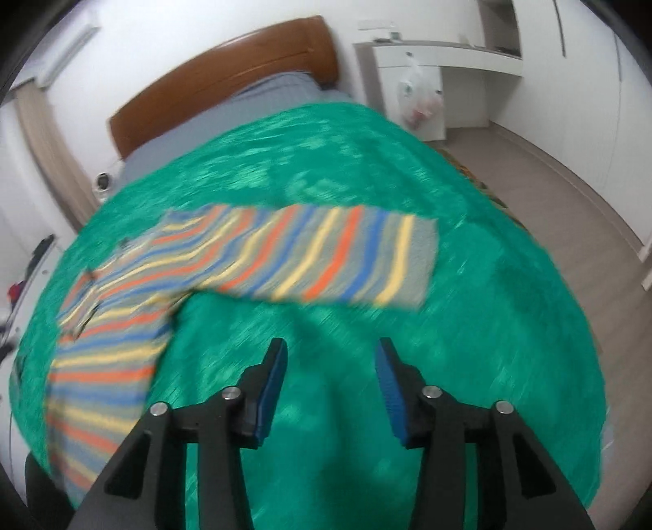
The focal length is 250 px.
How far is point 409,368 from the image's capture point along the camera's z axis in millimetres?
91

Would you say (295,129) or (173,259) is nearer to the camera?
(173,259)

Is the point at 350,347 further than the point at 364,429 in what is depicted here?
Yes

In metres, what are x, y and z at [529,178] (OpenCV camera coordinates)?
(1.222, -0.618, 1.071)

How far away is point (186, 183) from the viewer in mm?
509

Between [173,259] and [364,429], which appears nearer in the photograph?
[364,429]

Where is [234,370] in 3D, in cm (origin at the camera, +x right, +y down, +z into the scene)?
(-7.2, 6.9, 17.3)

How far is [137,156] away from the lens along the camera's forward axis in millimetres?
1187

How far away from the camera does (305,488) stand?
0.110 m

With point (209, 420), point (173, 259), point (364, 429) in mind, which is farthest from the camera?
point (173, 259)

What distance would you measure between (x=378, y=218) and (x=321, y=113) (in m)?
0.606

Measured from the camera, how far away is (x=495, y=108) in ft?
4.498

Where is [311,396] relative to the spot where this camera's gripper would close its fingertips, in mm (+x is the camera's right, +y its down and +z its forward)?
(-12, 39, 21)

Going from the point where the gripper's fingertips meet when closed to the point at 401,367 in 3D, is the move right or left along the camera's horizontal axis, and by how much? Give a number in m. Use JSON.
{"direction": "right", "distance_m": 0.028}

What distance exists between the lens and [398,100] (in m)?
1.108

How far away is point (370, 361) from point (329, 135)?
411 mm

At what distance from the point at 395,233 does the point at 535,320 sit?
0.139 m

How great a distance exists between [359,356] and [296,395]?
50 mm

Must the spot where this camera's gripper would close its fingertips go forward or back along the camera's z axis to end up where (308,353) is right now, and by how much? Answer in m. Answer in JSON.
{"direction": "forward", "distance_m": 0.042}

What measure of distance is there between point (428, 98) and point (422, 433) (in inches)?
62.12

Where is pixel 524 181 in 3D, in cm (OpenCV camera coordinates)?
(115.9, -58.8, 106.9)

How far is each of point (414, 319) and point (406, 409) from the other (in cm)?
9.4

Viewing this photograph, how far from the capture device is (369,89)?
1286mm

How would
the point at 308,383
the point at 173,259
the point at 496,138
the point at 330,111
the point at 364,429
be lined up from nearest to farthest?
1. the point at 364,429
2. the point at 308,383
3. the point at 173,259
4. the point at 330,111
5. the point at 496,138

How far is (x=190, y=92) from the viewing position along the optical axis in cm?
113.9

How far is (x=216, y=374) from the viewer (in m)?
0.173

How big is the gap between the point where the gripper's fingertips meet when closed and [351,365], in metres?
0.035
